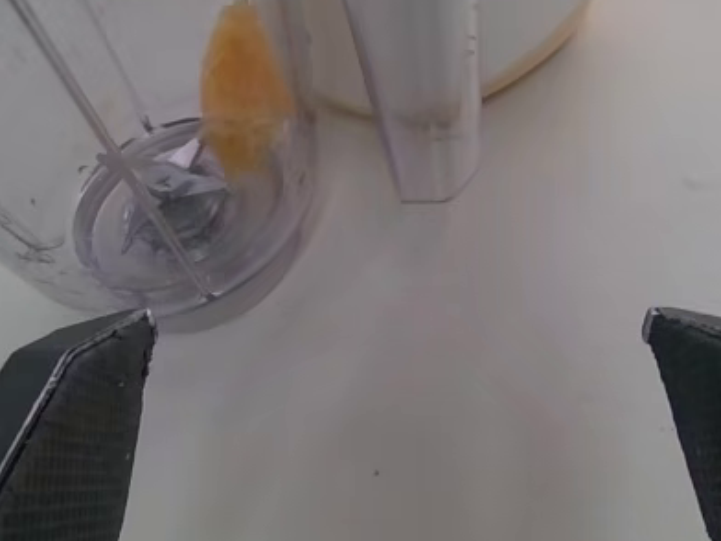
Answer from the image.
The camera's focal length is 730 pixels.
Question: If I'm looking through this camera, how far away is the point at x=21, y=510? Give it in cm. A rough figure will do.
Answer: 6 centimetres

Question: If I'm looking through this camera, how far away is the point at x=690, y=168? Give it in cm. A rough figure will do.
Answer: 24 centimetres

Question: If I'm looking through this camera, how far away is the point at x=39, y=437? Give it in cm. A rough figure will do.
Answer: 6 centimetres

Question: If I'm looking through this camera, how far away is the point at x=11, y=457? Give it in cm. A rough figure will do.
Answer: 6 centimetres

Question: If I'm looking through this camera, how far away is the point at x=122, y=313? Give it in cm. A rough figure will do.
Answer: 9 centimetres

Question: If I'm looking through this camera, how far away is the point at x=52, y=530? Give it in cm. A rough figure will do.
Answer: 7 centimetres

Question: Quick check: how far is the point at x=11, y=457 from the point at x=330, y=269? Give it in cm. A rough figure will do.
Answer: 18 centimetres

